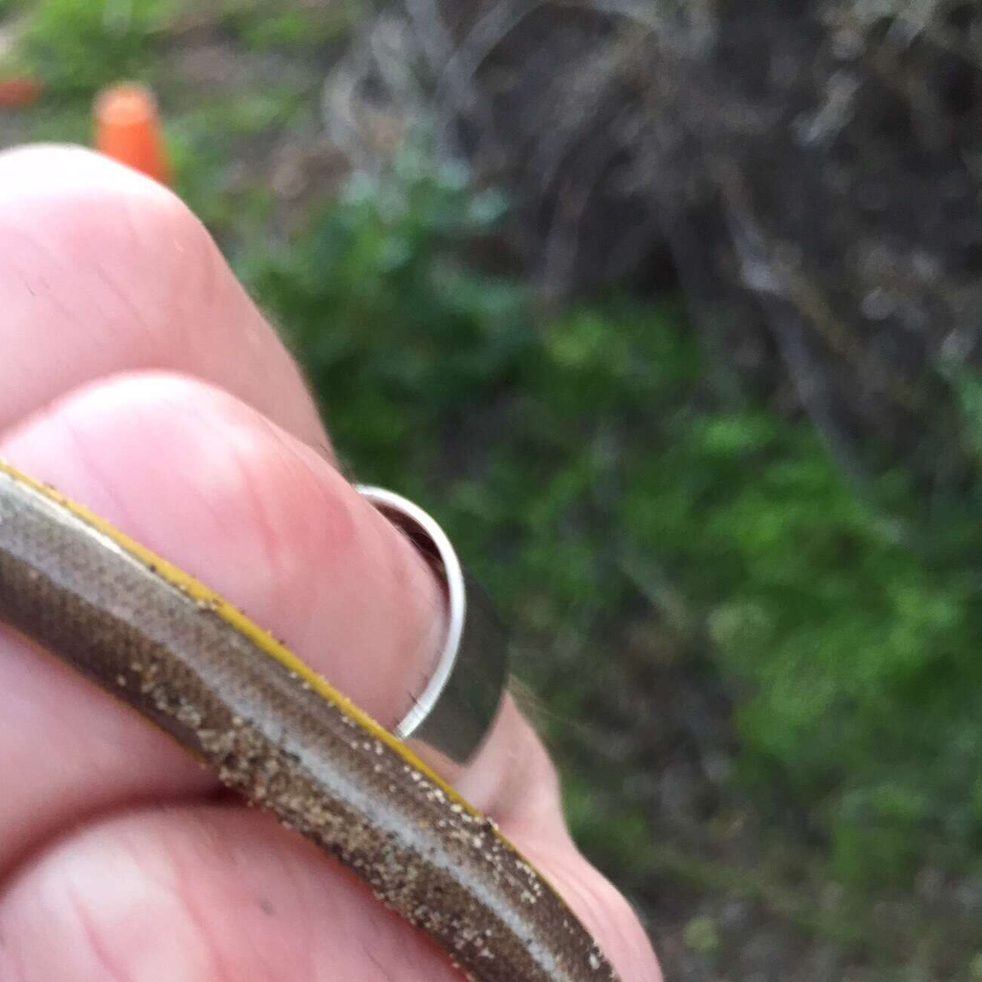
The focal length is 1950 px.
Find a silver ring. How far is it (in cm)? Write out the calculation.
Location: (464, 645)
Opposite edges: (421, 509), (474, 758)
Size in the image = √((474 − 421)² + (758 − 509)²) = 255 px
Actual size ≈ 1.7 cm
Distance = focal length × actual size / size in the image = 1950 × 1.7 / 255 = 13.0 cm
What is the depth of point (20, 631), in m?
0.108
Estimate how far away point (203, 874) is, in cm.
10.9
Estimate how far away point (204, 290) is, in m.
0.127
